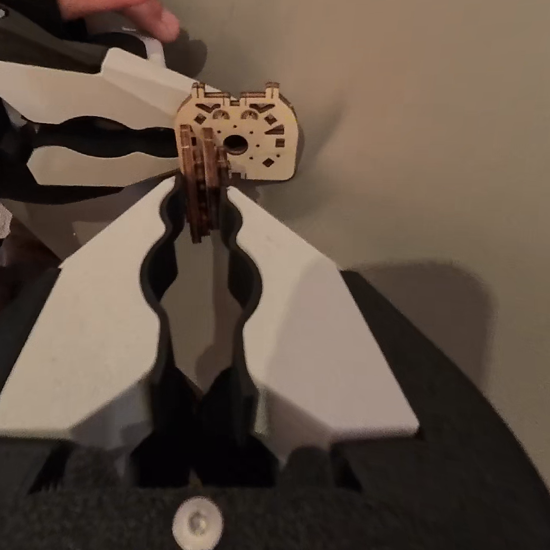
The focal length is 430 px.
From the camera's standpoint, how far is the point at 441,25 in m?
0.136

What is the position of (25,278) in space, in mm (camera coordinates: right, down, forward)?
(-206, 2, 321)

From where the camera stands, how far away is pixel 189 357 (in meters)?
0.218

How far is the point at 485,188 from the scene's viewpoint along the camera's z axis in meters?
0.140

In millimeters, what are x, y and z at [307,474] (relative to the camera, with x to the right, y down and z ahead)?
(3, 26, 62)

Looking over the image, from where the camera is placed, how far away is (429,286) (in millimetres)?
153

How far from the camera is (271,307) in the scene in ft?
0.286

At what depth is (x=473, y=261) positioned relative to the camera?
0.478ft

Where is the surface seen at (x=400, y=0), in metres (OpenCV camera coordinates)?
(0.040, -0.091, 0.140)

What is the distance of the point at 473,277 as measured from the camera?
14.7 centimetres

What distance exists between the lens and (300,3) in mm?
155

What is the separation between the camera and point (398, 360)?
0.265 ft
